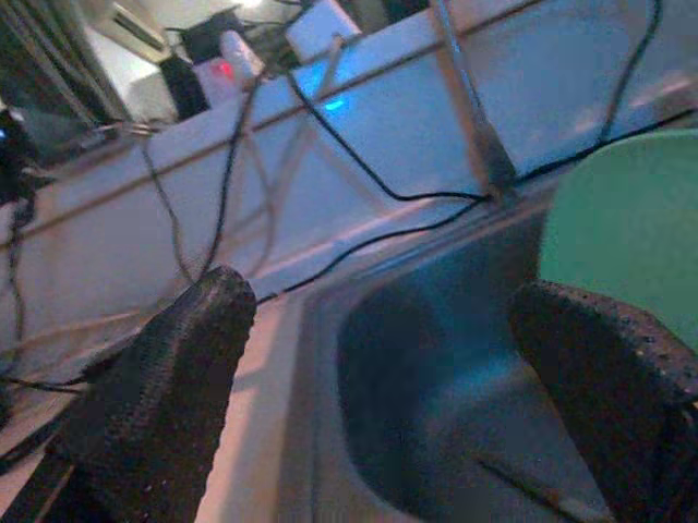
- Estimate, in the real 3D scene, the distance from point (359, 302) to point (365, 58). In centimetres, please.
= 27.4
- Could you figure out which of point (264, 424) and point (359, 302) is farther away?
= point (359, 302)
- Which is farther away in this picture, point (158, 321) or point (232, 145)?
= point (232, 145)
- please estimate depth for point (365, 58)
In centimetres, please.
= 49.5
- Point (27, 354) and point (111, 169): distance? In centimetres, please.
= 27.0
